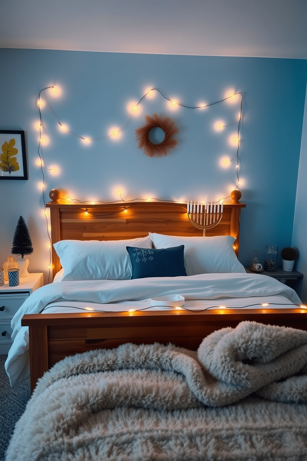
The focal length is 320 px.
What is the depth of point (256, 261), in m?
2.975
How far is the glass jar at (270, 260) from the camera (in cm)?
303.9
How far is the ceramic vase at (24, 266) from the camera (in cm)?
276.4
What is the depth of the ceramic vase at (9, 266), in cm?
269.3
